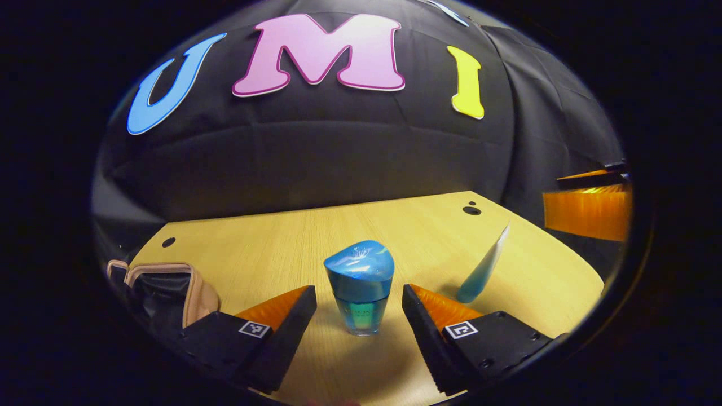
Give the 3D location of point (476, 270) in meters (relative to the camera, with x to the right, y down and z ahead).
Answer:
(0.128, 0.084, 0.169)

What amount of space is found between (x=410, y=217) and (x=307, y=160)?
0.28 meters

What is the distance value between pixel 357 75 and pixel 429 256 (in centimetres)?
41.8

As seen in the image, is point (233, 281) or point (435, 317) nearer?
point (435, 317)

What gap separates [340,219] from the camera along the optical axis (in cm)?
41.8

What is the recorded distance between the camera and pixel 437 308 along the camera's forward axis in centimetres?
9.6

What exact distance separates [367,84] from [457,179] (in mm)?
422

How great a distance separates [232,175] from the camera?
1.078 feet

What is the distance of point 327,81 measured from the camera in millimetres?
268

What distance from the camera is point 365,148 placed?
1.279 feet

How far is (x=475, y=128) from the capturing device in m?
0.43

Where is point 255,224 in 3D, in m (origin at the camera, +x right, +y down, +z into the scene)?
(-0.262, 0.049, 0.381)

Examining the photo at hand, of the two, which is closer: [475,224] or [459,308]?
[459,308]

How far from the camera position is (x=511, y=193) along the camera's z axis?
60.7 centimetres

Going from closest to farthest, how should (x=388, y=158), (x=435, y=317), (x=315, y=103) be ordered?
(x=435, y=317) → (x=315, y=103) → (x=388, y=158)

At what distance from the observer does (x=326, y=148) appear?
0.36 m

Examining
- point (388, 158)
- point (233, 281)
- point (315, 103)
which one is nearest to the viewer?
point (233, 281)

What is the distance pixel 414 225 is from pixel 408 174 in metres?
0.17

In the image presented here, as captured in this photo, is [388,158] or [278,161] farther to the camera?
[388,158]

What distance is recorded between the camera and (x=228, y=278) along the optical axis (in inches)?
8.60

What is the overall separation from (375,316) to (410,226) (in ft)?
0.93

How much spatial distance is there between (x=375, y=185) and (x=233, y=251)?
0.38 meters

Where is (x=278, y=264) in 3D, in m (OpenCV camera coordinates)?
(-0.148, 0.111, 0.273)
